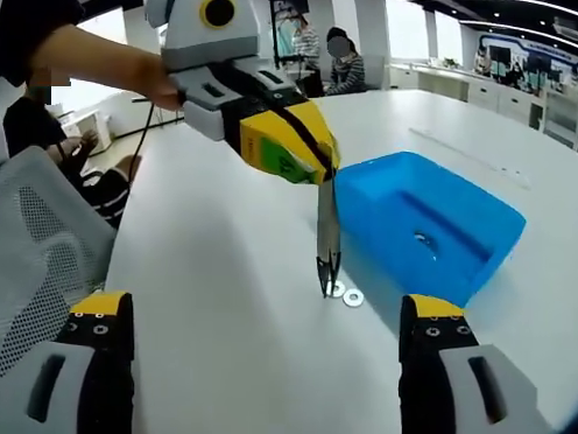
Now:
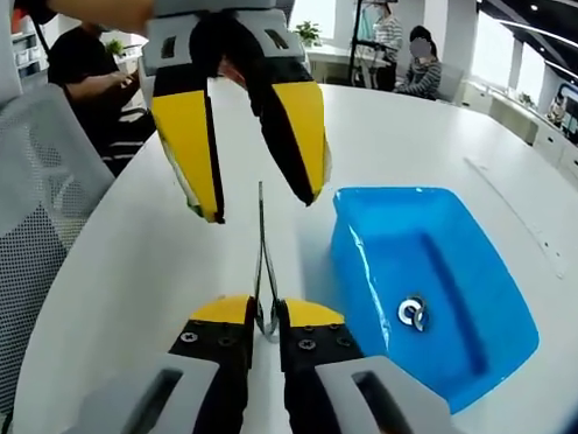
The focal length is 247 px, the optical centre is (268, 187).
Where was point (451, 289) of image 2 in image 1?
[439, 219]
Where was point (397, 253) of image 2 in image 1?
[387, 209]
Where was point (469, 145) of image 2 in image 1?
[409, 118]
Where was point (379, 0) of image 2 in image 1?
[291, 14]
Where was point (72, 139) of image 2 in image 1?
[68, 198]
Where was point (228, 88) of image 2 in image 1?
[183, 132]
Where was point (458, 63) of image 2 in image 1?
[377, 51]
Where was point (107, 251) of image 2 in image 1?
[144, 289]
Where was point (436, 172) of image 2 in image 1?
[390, 146]
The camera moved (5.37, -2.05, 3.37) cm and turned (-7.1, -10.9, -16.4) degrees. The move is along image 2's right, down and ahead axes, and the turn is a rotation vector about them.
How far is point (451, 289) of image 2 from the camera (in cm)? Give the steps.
In image 1: (439, 219)
Lens distortion: too large to triangulate
Depth ≈ 15.2 cm
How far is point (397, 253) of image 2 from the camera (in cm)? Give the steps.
In image 1: (387, 209)
Lens distortion: too large to triangulate
Depth ≈ 19.0 cm
